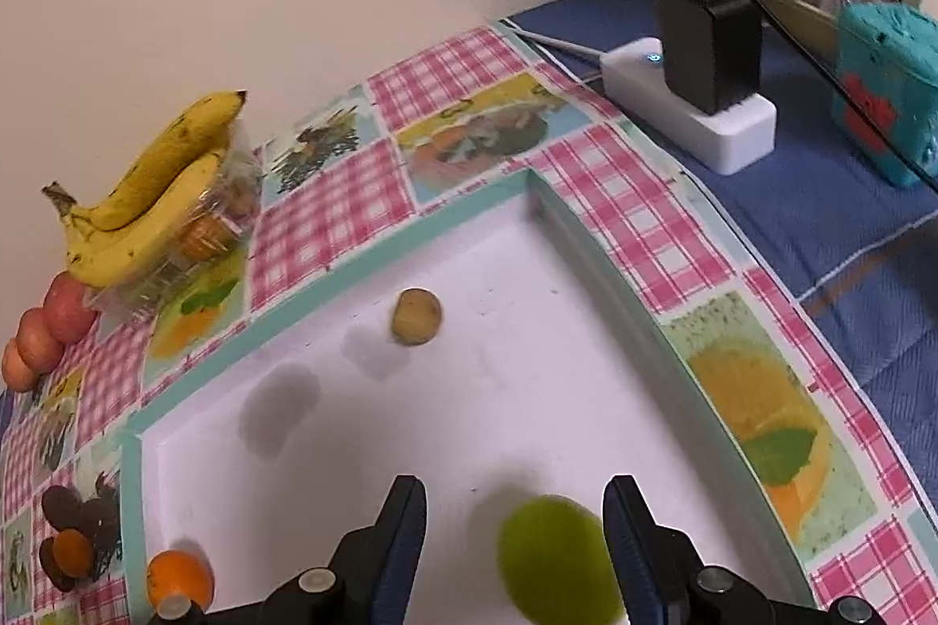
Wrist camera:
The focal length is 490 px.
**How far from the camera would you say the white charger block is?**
I'd say 21.2 centimeters.

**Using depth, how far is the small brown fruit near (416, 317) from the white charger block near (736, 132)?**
The distance is about 18.5 centimeters.

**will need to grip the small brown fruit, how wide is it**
Around 2.4 centimeters across.

